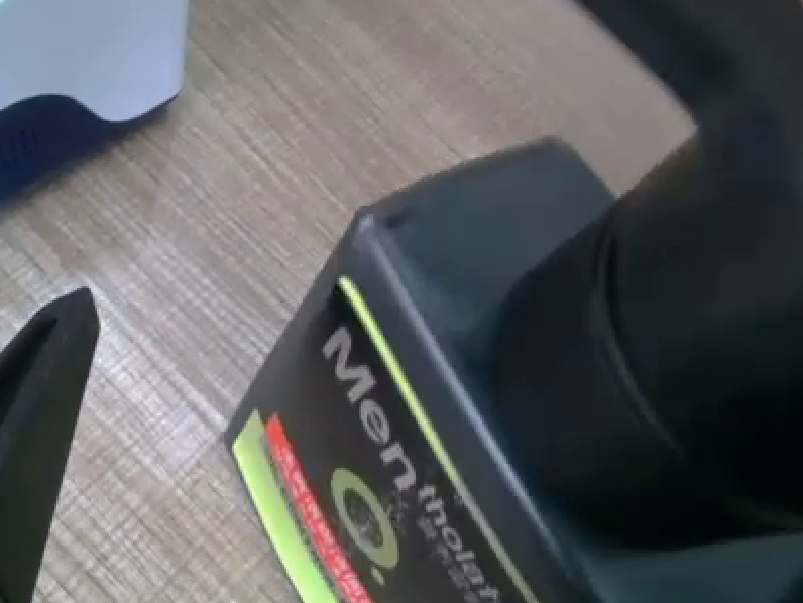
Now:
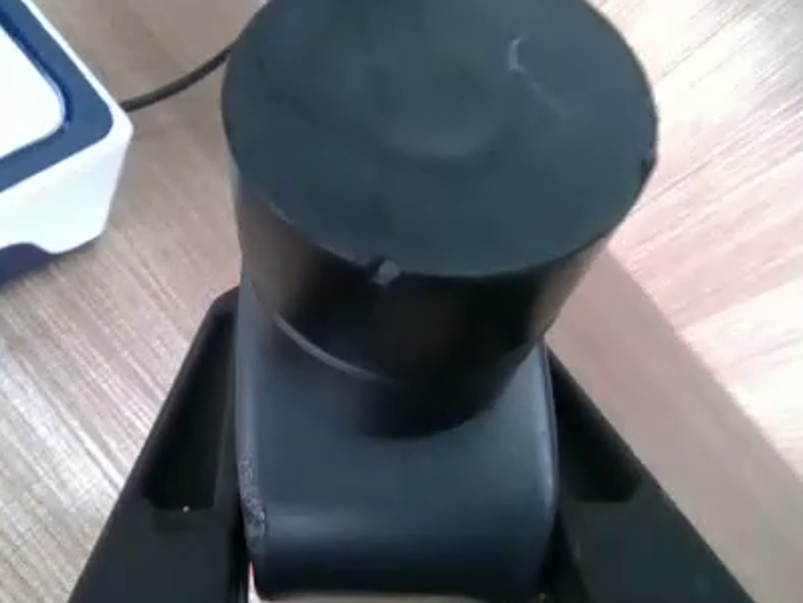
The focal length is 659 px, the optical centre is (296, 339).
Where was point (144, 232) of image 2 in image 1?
[237, 94]
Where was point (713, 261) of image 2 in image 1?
out of view
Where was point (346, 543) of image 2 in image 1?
moved
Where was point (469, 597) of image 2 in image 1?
on the gripper
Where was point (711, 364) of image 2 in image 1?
out of view
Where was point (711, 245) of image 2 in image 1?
out of view
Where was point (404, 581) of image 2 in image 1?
on the gripper
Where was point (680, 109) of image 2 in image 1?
out of view
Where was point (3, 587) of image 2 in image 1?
out of view
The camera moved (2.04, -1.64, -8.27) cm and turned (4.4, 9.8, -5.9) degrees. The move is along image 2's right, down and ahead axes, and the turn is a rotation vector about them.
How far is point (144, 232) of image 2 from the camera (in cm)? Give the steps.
Match in image 1: (237, 94)
Lens distortion: small
Corrected for the turn = (237, 94) rotated by (-4.4, -9.8, 5.9) degrees = (147, 134)
Disparity in y = 134 - 232 = -98 px
Pixels from centre = 134 - 339 = -205 px
Depth = (focal length × move down - pixels from centre × move ahead) / disparity = (659 × (-1.64) - (-205) × (-8.27)) / (-98) = (-1080.76 - 1695.35) / (-98) = -2776.11 / (-98) = 28.3 cm
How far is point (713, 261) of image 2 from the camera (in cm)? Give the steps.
Match in image 1: out of view, so can't triangulate
Depth ≈ 38.6 cm
